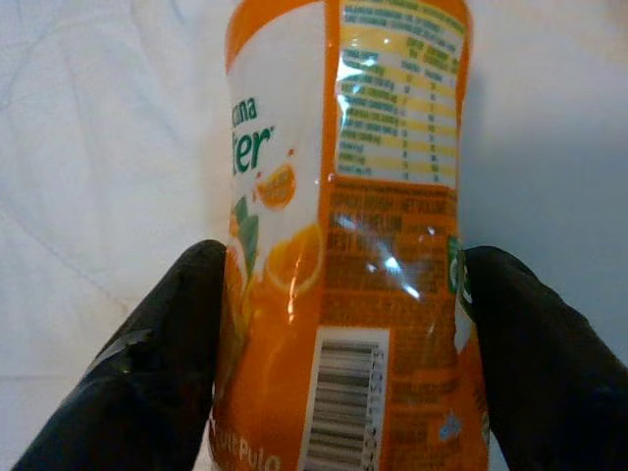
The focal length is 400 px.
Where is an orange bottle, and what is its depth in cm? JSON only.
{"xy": [349, 370], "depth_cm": 6.2}
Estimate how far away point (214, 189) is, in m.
0.12
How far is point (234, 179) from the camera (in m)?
0.08
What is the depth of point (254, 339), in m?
0.07
